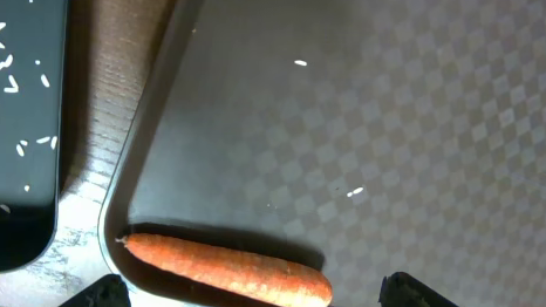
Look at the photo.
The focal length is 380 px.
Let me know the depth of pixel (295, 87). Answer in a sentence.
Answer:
Relative to the camera, pixel (295, 87) sits at a depth of 0.227 metres.
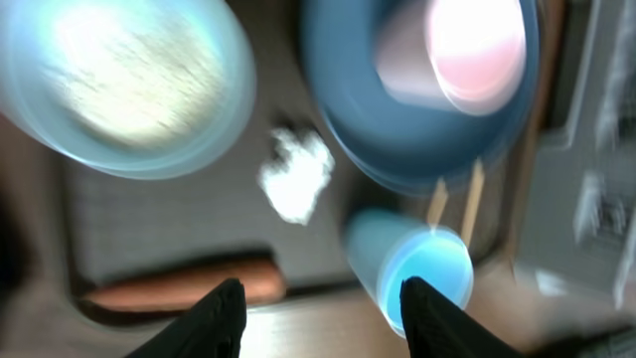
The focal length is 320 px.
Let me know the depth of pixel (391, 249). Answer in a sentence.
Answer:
Relative to the camera, pixel (391, 249) sits at a depth of 0.226 metres.
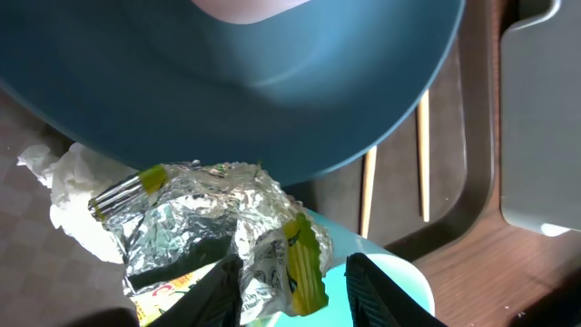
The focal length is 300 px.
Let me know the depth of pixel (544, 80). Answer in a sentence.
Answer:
Relative to the camera, pixel (544, 80) sits at a depth of 0.201 metres.
